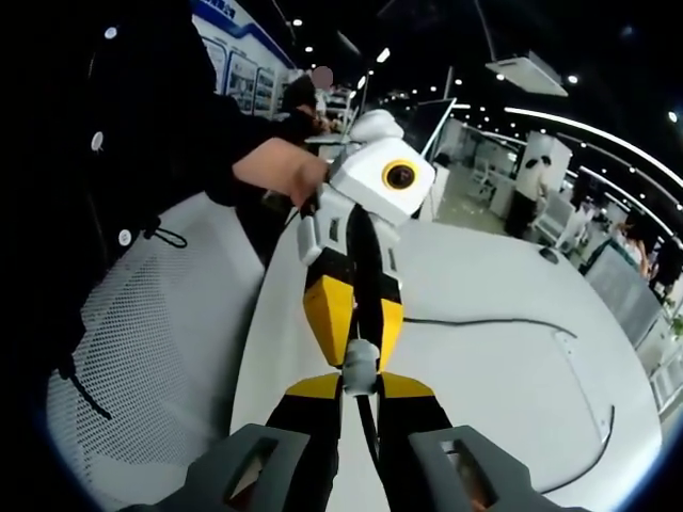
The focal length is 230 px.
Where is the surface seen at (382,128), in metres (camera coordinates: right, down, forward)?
(0.025, -0.110, 0.155)

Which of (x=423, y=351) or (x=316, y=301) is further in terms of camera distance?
(x=423, y=351)

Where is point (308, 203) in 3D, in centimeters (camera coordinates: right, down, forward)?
(-3.4, -5.1, 17.7)

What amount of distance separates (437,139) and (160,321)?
807 millimetres

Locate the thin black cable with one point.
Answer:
(370, 421)

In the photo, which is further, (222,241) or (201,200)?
(222,241)

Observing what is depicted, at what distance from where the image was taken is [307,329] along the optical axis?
0.977 ft

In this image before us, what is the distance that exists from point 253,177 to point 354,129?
0.151 metres

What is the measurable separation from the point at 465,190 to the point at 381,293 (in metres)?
5.079

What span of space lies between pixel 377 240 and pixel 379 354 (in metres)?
0.092

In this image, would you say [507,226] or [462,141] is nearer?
[507,226]

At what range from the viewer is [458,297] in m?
0.393

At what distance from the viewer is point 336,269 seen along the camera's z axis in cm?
13.7

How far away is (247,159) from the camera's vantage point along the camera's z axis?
0.235 m

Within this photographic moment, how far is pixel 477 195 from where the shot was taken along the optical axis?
4.051 metres

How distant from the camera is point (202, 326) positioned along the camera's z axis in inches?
8.84

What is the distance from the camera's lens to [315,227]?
0.150 m

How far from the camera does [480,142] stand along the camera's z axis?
4.130m
